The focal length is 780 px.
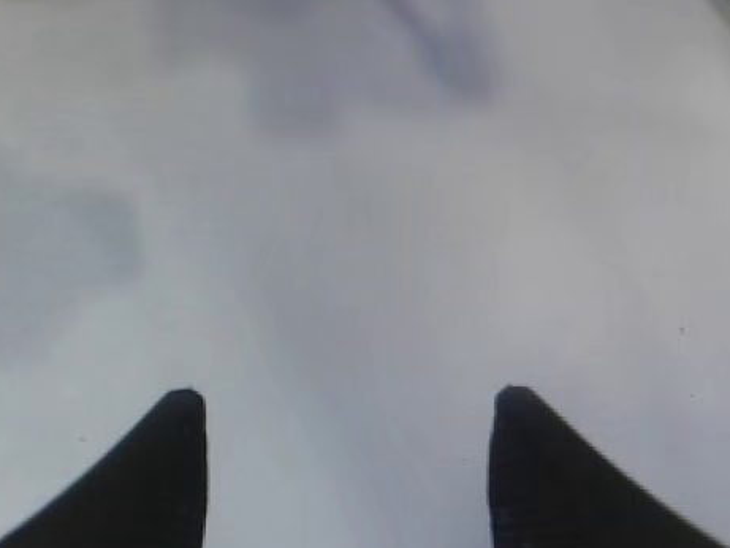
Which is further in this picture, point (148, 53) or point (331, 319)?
point (331, 319)

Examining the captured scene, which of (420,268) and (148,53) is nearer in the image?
(148,53)

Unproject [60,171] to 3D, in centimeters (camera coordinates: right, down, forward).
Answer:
(-8.9, -3.0, 22.4)

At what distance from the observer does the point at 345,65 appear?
23.5 cm

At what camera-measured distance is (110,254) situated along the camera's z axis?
230 mm

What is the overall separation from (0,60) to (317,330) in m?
0.121

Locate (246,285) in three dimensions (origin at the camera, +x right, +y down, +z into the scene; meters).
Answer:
(-0.037, 0.004, 0.239)

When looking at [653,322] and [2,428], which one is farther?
[653,322]

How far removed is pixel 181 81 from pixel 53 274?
0.225 feet

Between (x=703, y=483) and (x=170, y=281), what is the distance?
194 millimetres

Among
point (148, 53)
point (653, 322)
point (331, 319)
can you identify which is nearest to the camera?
point (148, 53)

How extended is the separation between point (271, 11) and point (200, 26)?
22 mm

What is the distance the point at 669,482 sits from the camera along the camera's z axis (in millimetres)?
276

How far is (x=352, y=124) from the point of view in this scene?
238 mm

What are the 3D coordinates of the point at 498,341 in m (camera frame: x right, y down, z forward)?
(0.043, 0.022, 0.257)

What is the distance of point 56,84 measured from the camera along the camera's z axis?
0.221 meters

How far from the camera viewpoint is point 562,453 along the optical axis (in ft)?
0.320

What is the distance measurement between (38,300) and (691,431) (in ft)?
0.713

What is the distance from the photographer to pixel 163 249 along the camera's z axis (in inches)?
9.16

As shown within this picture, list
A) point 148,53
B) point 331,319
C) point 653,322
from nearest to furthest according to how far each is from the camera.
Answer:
point 148,53 < point 331,319 < point 653,322

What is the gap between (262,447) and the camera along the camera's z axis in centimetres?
24.6

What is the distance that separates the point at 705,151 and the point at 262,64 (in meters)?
0.148

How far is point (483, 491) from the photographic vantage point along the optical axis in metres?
0.262
